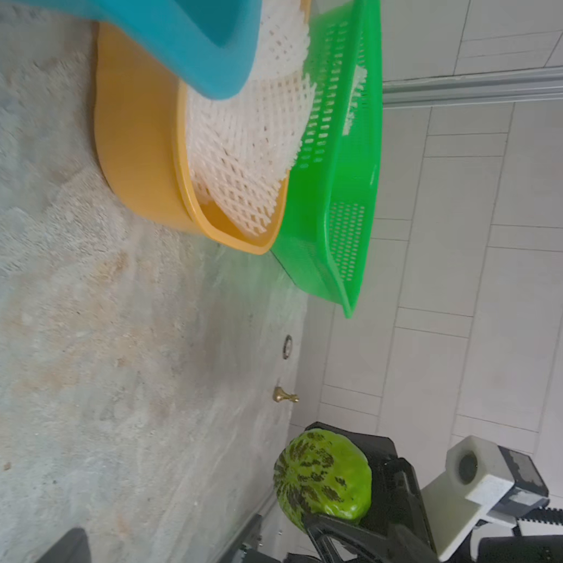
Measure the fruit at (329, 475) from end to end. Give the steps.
True size: about 7.2 cm
Edges: (274, 485), (370, 469)
Size in the image = sqrt((370 - 274)^2 + (485 - 469)^2) = 97 px
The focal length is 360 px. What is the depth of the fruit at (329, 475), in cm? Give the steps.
Distance = focal length * true size / size in the image = 360 * 7.2 / 97 = 26.7 cm
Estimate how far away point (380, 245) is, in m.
0.724
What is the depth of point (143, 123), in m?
0.171
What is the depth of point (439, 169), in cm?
67.9
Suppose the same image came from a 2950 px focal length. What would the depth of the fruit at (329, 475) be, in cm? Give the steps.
Distance = focal length * true size / size in the image = 2950 * 7.2 / 97 = 219.0 cm
